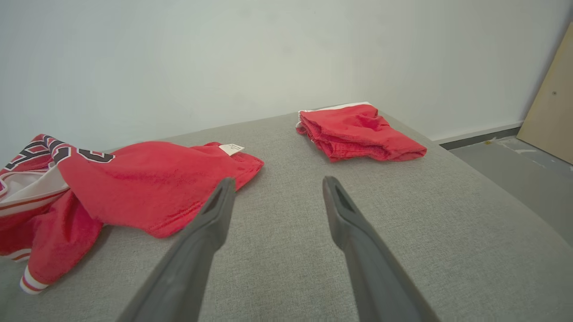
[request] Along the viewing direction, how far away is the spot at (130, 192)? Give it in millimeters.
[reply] about 241 millimeters
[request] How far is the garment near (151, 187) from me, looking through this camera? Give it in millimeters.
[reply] about 254 millimeters
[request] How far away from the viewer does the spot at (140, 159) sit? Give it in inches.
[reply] about 11 inches
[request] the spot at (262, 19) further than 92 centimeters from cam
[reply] no
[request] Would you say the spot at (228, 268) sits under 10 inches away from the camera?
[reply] yes
